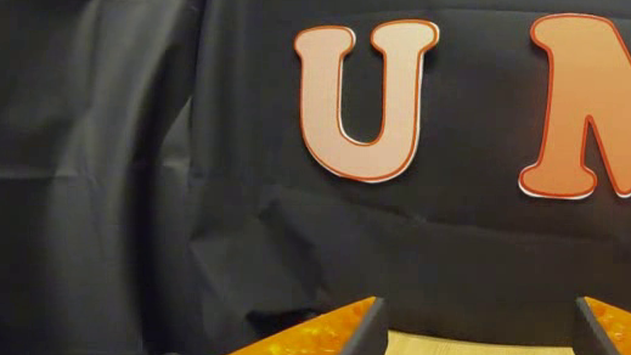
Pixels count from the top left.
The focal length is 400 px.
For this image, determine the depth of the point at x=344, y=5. roughly 70.4 centimetres
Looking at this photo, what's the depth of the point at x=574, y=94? roughly 46.8 centimetres
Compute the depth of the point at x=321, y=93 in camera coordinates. roughly 73.1 centimetres
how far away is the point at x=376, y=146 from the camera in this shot roughly 68.4 centimetres
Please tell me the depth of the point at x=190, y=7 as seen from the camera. roughly 96.6 centimetres
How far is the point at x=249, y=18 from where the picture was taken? roughly 87.1 centimetres
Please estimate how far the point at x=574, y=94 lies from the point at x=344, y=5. roughly 48.1 centimetres
